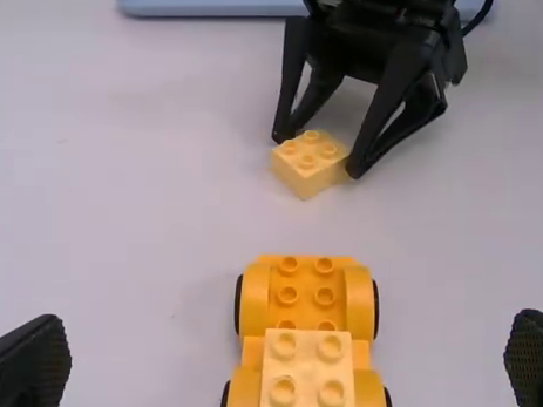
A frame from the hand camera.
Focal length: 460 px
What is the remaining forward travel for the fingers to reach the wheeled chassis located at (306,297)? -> 0.084 m
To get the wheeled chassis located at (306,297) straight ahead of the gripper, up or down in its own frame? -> down
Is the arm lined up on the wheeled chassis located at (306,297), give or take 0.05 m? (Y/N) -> N
